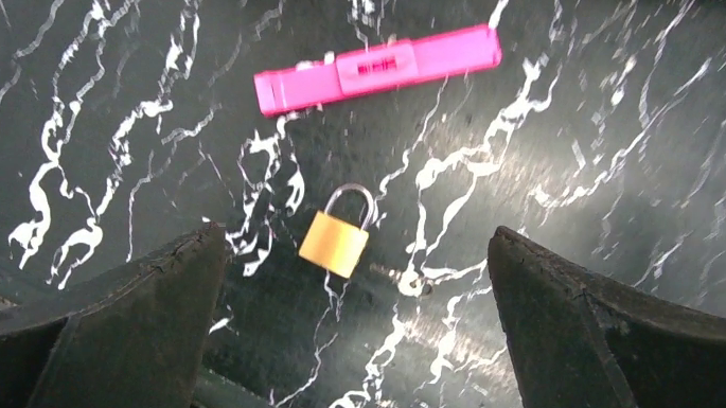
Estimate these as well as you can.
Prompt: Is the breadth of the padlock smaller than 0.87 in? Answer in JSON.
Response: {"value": false}

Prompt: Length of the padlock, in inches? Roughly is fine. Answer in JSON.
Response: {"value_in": 2}

